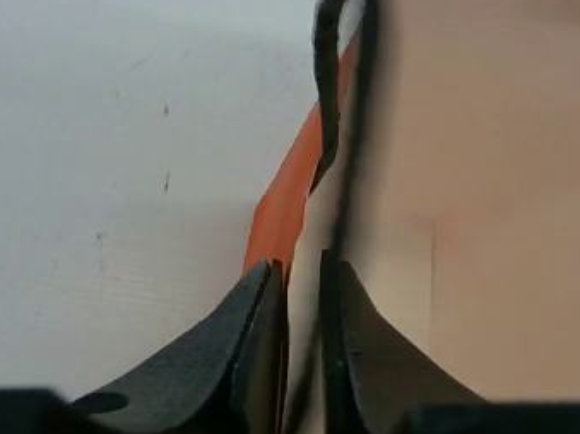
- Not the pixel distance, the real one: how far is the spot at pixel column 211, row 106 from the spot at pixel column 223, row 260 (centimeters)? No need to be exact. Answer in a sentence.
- I'd say 10 cm.
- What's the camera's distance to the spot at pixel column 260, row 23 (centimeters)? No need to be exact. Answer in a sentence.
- It's roughly 45 cm from the lens.
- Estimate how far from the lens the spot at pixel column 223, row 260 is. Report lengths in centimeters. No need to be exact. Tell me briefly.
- Maybe 41 cm.
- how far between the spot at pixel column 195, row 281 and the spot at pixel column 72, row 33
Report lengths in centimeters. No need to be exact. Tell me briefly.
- Around 18 cm.
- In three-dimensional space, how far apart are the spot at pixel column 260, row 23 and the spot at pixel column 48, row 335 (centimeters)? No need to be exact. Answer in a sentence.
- They're about 24 cm apart.
